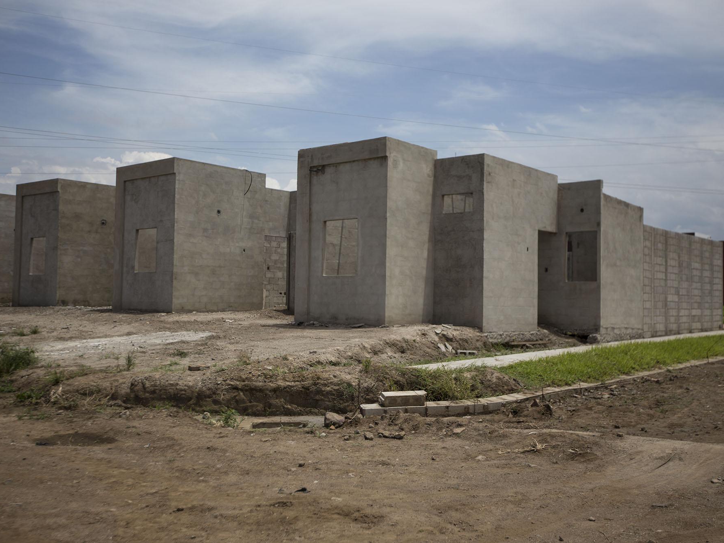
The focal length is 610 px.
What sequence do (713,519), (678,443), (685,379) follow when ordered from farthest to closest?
1. (685,379)
2. (678,443)
3. (713,519)

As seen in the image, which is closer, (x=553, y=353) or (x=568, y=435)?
(x=568, y=435)

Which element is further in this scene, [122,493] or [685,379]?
[685,379]

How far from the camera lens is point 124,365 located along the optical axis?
32.0ft

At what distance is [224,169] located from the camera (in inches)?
821

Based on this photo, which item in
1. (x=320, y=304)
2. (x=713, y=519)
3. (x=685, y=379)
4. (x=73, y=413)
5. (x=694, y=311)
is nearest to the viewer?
(x=713, y=519)

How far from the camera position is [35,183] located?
24.2 metres

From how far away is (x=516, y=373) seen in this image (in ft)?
32.3

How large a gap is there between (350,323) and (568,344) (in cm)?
608

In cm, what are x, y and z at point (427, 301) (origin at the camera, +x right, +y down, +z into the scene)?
(168, 77, 1548)

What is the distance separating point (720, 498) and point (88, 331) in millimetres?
13637

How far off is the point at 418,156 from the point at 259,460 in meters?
10.9

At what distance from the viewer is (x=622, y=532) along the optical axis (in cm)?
395

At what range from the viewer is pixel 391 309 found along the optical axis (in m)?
14.4

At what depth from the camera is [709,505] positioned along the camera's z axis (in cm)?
436

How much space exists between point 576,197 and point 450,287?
5.03 metres

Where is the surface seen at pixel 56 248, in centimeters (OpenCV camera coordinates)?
(-1154, -86, 2318)

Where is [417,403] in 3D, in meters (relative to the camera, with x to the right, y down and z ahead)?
(0.72, 1.72, 7.88)

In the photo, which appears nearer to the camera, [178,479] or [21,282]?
[178,479]

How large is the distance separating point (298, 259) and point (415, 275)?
3188 millimetres

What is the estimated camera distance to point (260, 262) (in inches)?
863

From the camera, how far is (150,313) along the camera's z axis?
1946cm

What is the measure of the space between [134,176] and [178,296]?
4655 millimetres
